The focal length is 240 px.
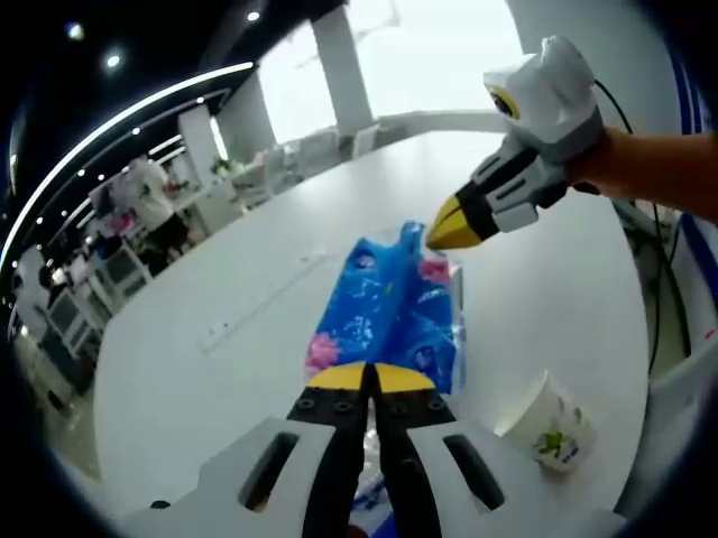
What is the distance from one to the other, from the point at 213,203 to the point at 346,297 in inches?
116.41

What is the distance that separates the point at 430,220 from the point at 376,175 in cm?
45.1

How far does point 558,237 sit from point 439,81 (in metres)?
2.235

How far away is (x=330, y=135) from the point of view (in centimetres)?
223.2

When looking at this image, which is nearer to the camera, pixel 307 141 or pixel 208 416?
pixel 208 416

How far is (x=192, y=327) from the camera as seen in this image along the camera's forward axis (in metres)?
0.361

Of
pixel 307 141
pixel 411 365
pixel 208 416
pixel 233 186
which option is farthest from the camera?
pixel 233 186

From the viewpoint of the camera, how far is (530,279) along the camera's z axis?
0.287 meters

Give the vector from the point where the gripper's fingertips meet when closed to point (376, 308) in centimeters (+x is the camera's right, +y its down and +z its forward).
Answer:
(0.8, -2.1, 3.1)

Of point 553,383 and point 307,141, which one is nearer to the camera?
point 553,383

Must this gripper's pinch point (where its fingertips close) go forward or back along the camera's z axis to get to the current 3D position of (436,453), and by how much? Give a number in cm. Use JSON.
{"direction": "back", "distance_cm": 7.7}

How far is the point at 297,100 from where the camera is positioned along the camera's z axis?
2969 mm

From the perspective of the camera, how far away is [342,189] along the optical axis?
787 millimetres

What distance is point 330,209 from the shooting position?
661 mm

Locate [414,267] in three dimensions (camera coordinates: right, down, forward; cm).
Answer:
(3.4, 0.3, 17.3)

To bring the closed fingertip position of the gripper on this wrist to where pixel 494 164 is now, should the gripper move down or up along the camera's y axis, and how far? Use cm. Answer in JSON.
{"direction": "up", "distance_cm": 13.5}

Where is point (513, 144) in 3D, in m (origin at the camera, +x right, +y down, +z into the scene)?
(0.123, -0.102, 0.157)

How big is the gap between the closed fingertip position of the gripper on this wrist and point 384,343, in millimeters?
13

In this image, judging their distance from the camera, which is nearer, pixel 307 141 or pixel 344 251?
pixel 344 251

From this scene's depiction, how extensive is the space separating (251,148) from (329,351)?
18.193ft

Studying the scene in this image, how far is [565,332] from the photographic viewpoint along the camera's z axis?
204 mm

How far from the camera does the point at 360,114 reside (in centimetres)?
249.0

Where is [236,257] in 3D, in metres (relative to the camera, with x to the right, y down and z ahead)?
(-0.347, -0.016, 0.556)

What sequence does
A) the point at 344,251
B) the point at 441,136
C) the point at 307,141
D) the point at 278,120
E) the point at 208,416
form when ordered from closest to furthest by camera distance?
the point at 208,416 → the point at 344,251 → the point at 441,136 → the point at 307,141 → the point at 278,120

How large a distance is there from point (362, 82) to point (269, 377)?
295.3cm

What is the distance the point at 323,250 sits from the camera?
1.555ft

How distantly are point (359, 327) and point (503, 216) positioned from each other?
0.126 m
